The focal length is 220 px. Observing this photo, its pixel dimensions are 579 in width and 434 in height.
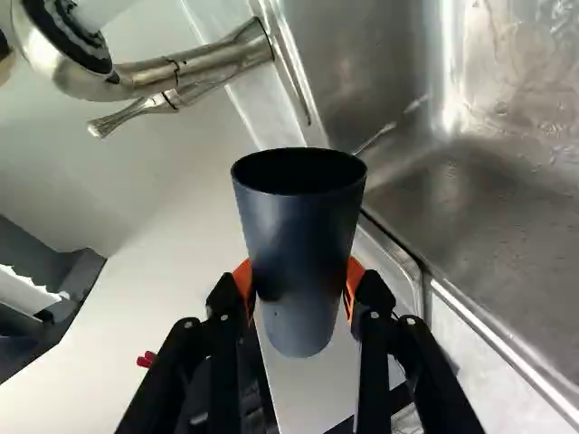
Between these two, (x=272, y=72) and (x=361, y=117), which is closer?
(x=361, y=117)

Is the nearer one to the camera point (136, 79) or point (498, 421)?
point (136, 79)

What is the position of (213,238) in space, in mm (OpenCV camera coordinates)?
(-216, 31, 559)

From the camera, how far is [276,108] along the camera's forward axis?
0.418 metres

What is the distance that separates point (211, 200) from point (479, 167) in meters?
0.499

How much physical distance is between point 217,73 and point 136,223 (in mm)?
373

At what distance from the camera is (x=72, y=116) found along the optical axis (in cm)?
34.8

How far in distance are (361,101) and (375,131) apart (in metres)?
0.056

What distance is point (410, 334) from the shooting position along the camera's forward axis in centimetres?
11.4

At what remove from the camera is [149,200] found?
0.458 meters

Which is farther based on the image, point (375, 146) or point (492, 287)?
point (375, 146)

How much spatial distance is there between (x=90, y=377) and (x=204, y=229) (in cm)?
65.1

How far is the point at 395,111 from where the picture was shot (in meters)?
0.350

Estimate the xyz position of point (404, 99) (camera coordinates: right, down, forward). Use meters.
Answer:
(0.171, -0.201, 0.341)

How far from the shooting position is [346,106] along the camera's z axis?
1.080 ft

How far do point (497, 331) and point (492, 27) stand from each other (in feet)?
1.100

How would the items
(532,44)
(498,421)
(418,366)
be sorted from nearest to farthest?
(418,366) < (532,44) < (498,421)

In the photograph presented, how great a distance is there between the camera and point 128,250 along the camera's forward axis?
499 mm

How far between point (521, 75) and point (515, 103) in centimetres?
3.2

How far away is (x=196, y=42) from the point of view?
0.348 metres

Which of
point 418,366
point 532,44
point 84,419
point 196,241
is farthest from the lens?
point 84,419

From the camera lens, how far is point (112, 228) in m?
0.462

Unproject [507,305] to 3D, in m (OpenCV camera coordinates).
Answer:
(0.201, 0.075, 0.202)
